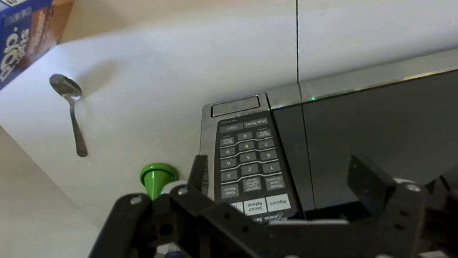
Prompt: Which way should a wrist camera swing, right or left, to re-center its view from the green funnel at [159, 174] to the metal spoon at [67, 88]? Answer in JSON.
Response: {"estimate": "left"}

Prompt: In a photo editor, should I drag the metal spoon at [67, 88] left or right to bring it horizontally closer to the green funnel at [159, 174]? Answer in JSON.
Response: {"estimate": "right"}

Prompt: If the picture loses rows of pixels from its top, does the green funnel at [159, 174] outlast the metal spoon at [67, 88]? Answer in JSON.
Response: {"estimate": "yes"}

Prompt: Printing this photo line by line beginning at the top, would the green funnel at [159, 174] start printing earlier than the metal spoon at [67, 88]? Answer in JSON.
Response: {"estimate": "no"}

